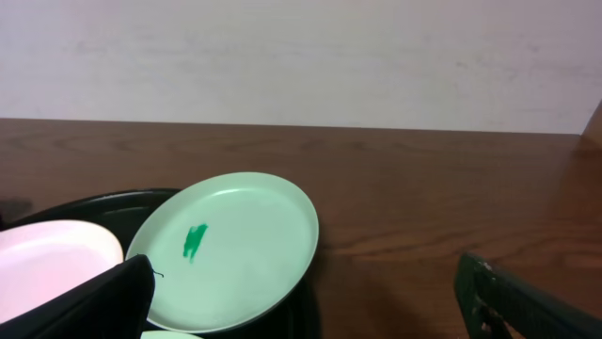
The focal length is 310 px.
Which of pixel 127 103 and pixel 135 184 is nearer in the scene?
pixel 135 184

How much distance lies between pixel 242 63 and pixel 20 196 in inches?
14.81

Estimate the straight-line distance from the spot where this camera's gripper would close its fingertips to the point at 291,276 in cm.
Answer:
17.7

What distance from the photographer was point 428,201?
40.3cm

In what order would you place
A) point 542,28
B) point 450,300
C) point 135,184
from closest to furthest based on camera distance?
point 450,300 < point 135,184 < point 542,28

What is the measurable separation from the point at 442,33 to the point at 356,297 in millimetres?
459

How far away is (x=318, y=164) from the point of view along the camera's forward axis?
484 mm

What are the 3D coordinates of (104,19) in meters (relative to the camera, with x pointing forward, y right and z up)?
(0.510, -0.326, 0.251)

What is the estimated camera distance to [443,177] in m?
0.455

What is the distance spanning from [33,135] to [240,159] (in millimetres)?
406

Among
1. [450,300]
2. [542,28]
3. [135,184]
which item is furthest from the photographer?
[542,28]

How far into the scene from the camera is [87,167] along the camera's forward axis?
18.44 inches

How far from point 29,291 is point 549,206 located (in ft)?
1.928

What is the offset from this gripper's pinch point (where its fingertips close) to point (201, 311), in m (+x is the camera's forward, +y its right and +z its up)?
(0.160, -0.081, -0.085)

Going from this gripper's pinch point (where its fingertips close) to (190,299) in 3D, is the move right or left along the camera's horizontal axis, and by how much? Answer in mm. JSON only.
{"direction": "left", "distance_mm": 93}

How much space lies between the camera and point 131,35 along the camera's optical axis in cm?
52.1

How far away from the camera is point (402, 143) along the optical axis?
551mm

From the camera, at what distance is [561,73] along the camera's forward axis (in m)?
0.540

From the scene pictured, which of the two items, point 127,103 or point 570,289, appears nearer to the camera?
point 570,289

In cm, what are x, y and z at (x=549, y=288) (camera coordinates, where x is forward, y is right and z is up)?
(28.6, 23.8, -11.4)

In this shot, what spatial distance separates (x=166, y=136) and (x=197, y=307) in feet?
1.269

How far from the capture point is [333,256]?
0.319m

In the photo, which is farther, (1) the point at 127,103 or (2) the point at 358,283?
(1) the point at 127,103

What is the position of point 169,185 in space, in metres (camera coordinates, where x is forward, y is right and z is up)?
(0.429, -0.181, -0.024)

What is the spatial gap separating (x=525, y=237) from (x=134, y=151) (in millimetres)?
572

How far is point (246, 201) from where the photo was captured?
13.92 inches

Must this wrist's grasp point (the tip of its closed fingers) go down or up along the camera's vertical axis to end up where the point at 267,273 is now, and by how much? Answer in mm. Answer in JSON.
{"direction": "down", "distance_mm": 61}
